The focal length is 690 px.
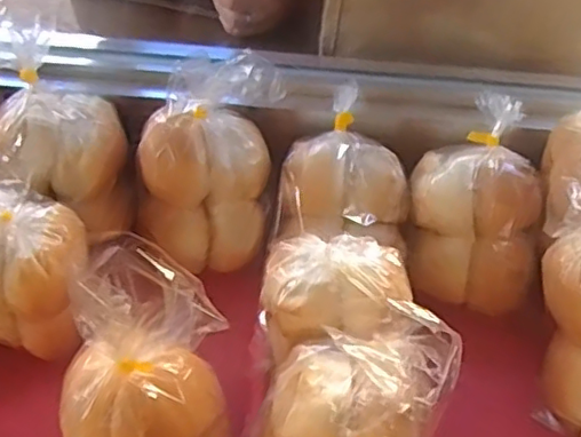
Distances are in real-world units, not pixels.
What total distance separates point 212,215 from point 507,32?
31.7 cm

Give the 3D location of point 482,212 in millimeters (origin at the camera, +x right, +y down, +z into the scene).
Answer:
(152, -5, 553)

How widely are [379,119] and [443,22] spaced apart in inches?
4.24

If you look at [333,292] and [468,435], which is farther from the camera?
[468,435]

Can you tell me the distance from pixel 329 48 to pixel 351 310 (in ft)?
0.930

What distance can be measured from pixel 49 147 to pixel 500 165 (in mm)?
358

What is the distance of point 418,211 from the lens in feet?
1.869

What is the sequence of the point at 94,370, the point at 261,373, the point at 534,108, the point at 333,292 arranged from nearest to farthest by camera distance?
the point at 94,370 → the point at 333,292 → the point at 261,373 → the point at 534,108

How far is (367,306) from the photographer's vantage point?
1.593 ft

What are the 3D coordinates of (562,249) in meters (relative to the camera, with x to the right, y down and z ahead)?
(0.198, 0.023, 0.508)

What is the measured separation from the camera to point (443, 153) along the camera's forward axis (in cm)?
57.5

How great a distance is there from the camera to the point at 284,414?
1.460 feet

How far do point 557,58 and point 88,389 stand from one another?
496mm

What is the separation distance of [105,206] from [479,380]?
0.375 metres

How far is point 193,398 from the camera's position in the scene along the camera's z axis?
42.3 centimetres

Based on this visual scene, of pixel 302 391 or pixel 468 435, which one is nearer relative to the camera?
pixel 302 391

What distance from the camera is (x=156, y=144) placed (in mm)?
535

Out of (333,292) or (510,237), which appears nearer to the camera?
(333,292)

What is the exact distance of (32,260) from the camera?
47.9cm

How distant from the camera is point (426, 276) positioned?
590mm

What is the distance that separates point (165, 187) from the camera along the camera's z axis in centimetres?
53.9

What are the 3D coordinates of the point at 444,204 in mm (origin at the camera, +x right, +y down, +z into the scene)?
(123, -11, 557)

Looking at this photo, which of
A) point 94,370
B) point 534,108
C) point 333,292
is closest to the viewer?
point 94,370
